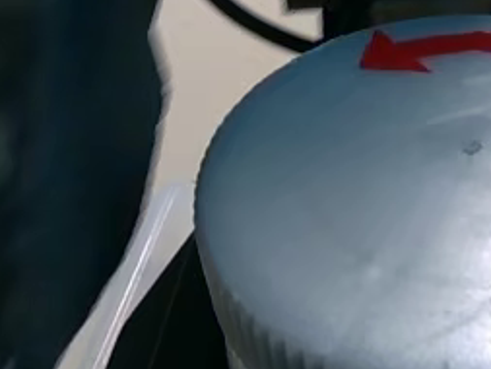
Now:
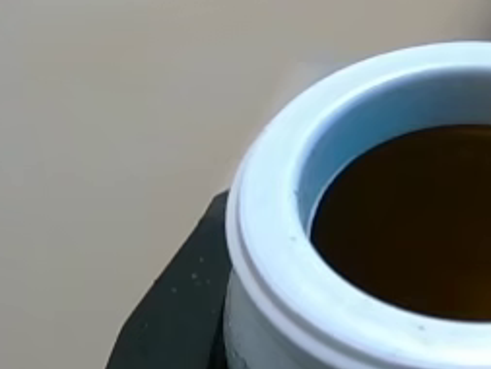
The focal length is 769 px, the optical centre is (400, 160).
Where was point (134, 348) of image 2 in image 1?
on the gripper
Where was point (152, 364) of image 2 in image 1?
on the gripper
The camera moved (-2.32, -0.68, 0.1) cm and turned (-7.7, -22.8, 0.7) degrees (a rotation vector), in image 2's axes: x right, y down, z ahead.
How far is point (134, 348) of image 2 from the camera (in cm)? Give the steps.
In image 1: it moves with the camera, so can't triangulate
Estimated depth ≈ 9.1 cm
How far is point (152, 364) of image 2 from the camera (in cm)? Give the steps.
In image 1: it moves with the camera, so can't triangulate
Estimated depth ≈ 8.8 cm
